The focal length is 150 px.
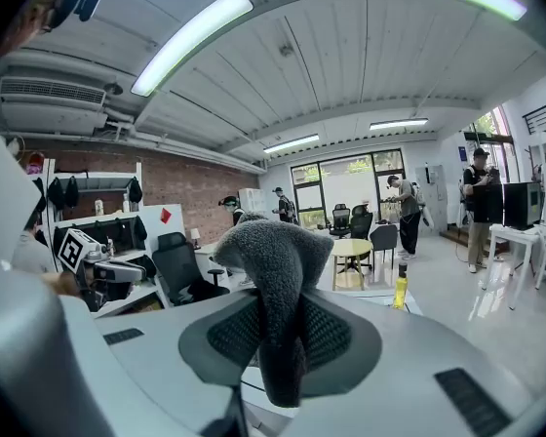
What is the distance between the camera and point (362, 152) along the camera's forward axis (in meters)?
3.937

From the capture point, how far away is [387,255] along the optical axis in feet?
8.553

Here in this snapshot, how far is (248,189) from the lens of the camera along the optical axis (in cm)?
414.9

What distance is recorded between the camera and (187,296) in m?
1.398

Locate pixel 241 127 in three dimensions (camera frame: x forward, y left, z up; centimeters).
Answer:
(270.5, 66.6, 185.9)

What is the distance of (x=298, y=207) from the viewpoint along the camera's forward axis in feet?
16.857

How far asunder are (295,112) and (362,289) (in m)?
3.033

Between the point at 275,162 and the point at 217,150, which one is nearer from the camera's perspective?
the point at 217,150

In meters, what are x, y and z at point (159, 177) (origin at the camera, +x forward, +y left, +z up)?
(2.220, 2.018, 0.719)

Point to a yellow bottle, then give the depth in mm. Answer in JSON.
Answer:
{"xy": [400, 291], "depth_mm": 457}

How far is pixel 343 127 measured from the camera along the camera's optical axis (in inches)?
118.77

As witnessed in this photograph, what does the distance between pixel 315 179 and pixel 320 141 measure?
1.288 m

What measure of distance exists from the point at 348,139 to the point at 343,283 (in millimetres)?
4035

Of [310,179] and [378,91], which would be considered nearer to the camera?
[378,91]

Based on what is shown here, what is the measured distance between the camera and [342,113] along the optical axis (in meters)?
2.174

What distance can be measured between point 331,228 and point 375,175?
221.3cm

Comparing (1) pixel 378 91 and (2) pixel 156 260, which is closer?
(2) pixel 156 260

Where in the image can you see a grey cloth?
[272,256]

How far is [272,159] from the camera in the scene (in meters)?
4.884
